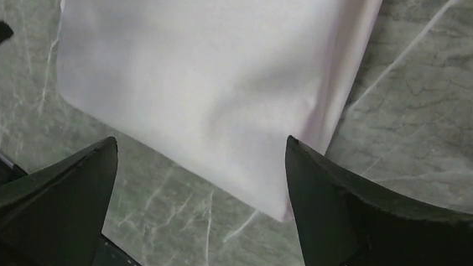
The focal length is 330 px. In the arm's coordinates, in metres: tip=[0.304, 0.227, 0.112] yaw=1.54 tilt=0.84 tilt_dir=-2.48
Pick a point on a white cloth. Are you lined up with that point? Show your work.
White cloth: pixel (216, 23)
Where the gripper would land if it went straight down: (263, 113)
Offset right in the image ≈ -0.035 m
Offset up in the image ≈ 0.053 m
Image right, in the arm's axes = (cos(yaw), sin(yaw)) = (cos(1.54), sin(1.54)) = (0.031, 1.000)
Image up, in the arm's axes = (-sin(yaw), cos(yaw)) = (-1.000, 0.031)
Move = offset right × image right + offset up × image up = -0.035 × (0.031, 1.000) + 0.053 × (-1.000, 0.031) = (-0.054, -0.033) m
New position = tip + move = (0.304, 0.227) + (-0.054, -0.033) = (0.250, 0.194) m
Length of the move = √((-0.054)² + (-0.033)²) = 0.063 m
Lined up (within 0.02 m)? 0.063 ≥ 0.02, so no
